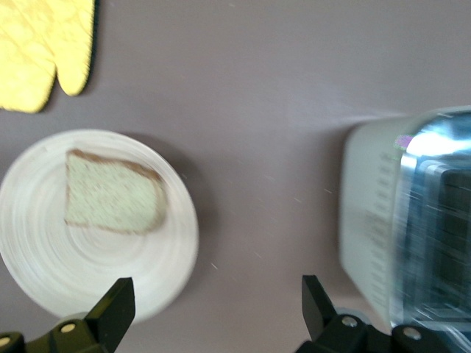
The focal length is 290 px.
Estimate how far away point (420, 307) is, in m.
0.276
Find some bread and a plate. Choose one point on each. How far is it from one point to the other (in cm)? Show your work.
Bread: pixel (116, 195), depth ≈ 42.6 cm
Plate: pixel (64, 265), depth ≈ 45.1 cm
Gap across the image ≈ 14.8 cm
Depth gap = 45.1 - 42.6 = 2.5 cm
Distance = sqrt(gap across the image^2 + depth gap^2) = sqrt(14.8^2 + 2.5^2) = 15.0 cm
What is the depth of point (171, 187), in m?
0.420
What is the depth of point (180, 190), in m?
0.417
